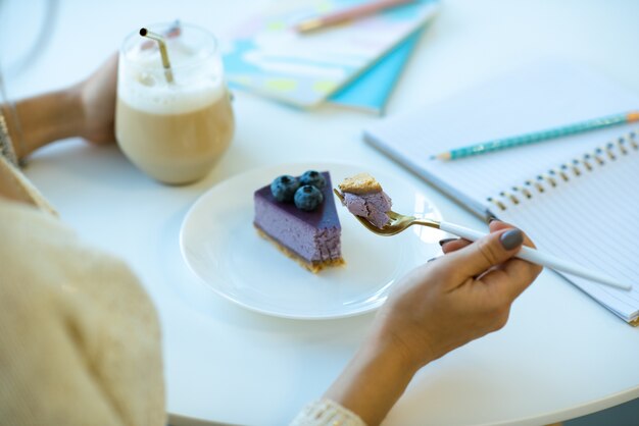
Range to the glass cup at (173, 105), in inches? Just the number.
29.3
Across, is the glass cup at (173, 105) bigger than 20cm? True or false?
False
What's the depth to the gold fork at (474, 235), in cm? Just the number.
64.1
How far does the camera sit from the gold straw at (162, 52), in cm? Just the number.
72.8
